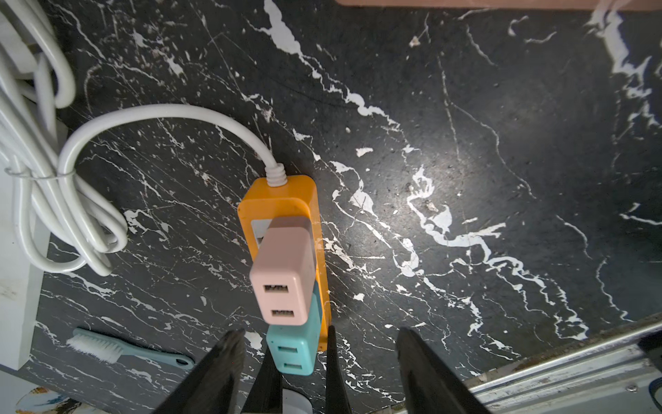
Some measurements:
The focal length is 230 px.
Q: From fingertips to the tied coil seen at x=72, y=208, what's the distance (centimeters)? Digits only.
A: 18.5
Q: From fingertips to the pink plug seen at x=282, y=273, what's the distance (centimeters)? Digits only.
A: 3.3
